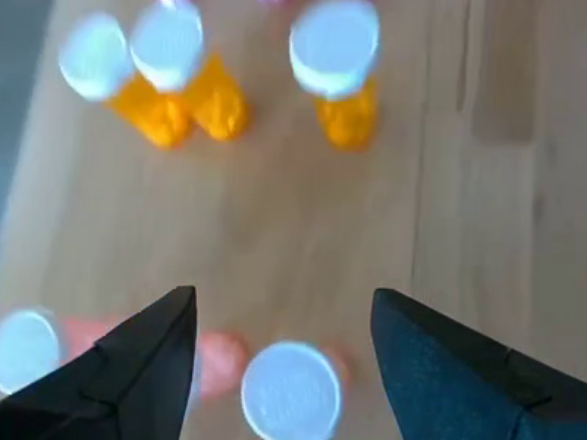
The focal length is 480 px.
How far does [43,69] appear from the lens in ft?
0.784

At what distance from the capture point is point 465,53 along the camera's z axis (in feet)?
1.147

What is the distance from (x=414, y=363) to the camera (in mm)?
88

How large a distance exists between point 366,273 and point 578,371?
7.51 inches

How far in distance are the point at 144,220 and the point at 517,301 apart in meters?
0.234

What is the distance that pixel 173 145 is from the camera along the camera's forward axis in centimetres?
21.1

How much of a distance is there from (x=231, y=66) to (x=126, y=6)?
0.071 meters

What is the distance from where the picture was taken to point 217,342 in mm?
187

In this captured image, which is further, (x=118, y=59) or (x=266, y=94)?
(x=266, y=94)

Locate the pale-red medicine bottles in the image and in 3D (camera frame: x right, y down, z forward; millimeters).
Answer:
(291, 395), at (-1, 46, 123)

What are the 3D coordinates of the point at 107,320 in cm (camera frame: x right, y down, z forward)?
(-8.0, 4.4, 19.8)

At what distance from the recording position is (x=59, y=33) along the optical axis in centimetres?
24.2

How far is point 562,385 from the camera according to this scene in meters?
0.068

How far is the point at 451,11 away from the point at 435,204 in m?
0.146

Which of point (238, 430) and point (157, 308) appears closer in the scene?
point (157, 308)

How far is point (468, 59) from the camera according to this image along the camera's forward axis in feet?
1.142

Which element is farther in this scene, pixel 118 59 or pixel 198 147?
pixel 198 147

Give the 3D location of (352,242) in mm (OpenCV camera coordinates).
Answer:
(22, 9, 187)
